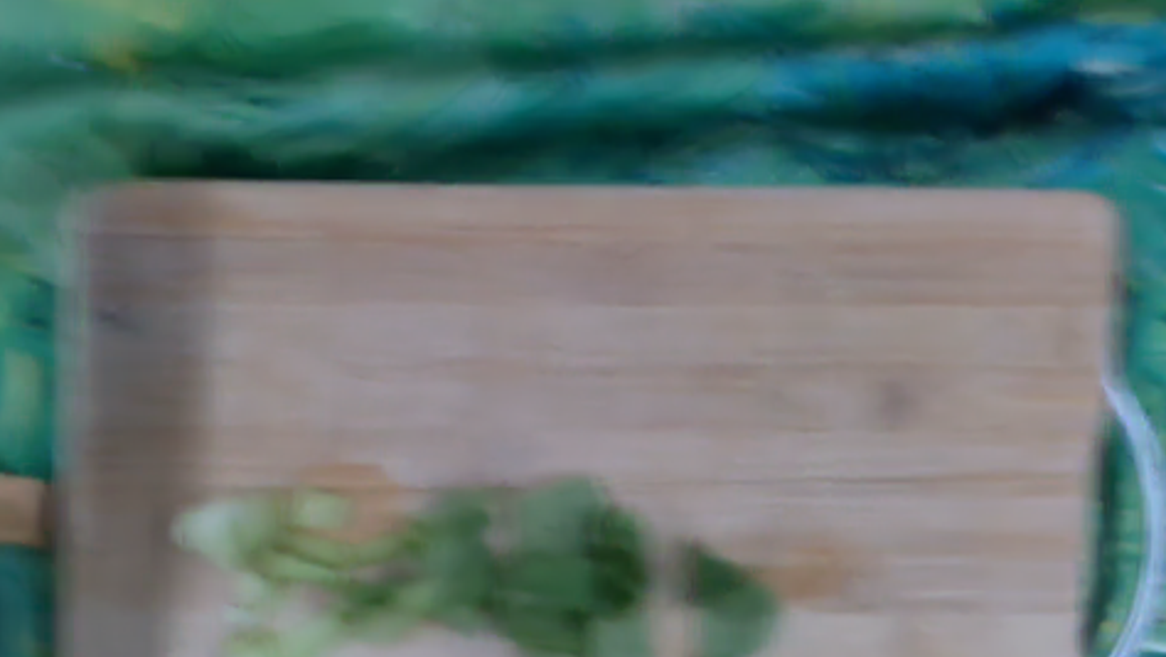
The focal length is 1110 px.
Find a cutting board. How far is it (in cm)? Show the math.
Pixel: (803, 360)
Edges: (64, 523), (1083, 533)
Apparent size = √((1083 − 64)² + (533 − 523)²) = 1019 px
Actual size ≈ 33.4 cm
Distance from the camera = focal length × actual size ÷ apparent size = 1110 × 33.4 ÷ 1019 = 36.4 cm
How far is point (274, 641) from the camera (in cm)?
36.0
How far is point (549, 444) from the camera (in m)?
0.362
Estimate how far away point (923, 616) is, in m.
0.371
